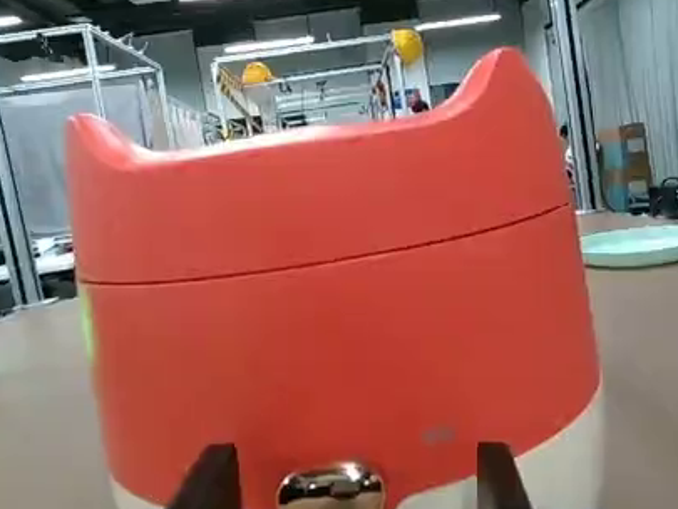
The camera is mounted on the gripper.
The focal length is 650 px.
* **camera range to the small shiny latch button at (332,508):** 6.2 in.
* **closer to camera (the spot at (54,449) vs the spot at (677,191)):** The spot at (54,449).
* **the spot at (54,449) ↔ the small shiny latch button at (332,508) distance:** 15.6 in.
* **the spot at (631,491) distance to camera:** 11.5 in.
